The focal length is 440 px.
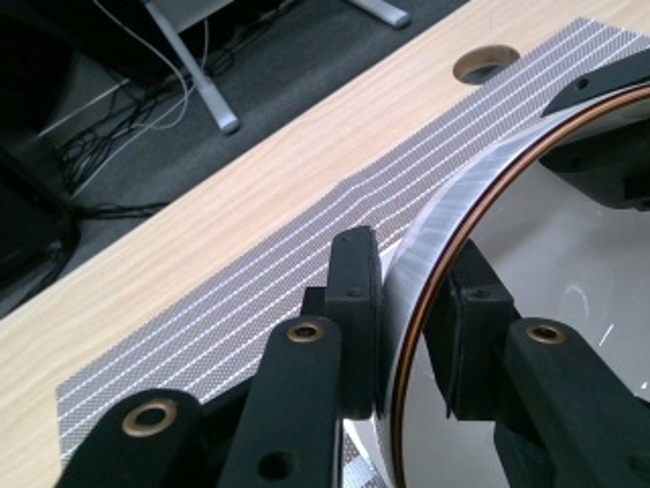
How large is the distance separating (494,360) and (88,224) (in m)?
1.757

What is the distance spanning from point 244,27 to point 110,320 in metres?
2.079

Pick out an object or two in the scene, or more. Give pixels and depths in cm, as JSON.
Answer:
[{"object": "bowl", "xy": [644, 306], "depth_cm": 12.6}]

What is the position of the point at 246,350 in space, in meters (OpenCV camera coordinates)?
(-0.043, 0.060, 0.253)

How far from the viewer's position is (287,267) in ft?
0.915

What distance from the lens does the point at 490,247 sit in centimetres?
11.9

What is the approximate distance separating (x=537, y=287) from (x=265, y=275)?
0.184 metres

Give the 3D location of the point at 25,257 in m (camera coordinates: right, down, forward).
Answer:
(-0.925, 0.041, 1.442)

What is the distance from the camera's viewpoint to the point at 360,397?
0.071 m

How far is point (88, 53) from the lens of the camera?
70.98 inches

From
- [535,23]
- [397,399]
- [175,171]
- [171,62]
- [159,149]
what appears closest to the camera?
[397,399]

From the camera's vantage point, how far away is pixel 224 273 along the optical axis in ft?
0.973

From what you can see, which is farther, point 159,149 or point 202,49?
point 202,49

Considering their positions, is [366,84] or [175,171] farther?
[175,171]

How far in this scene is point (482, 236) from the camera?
118mm

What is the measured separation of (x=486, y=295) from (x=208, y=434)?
0.048 meters

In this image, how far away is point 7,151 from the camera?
128.8cm

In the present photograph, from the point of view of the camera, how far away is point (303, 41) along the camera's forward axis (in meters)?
1.888
